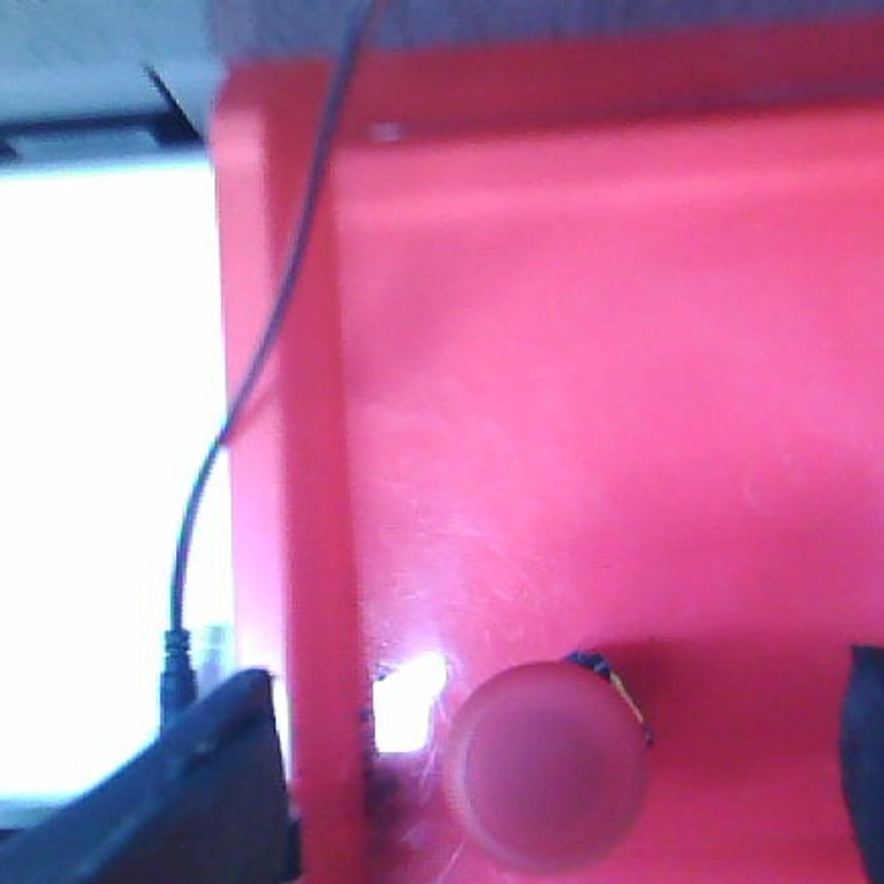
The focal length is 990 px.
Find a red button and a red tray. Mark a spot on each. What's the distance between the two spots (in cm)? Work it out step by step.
Red button: pixel (546, 763), depth ≈ 18.3 cm
Red tray: pixel (767, 404), depth ≈ 27.1 cm
Gap across the image ≈ 9.2 cm
Depth gap = 27.1 − 18.3 = 8.8 cm
Total distance = √(gap across the image² + depth gap²) = √(9.2² + 8.8²) = 12.7 cm
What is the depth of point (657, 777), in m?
0.256
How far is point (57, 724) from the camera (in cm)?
25.9
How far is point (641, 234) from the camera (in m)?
0.278
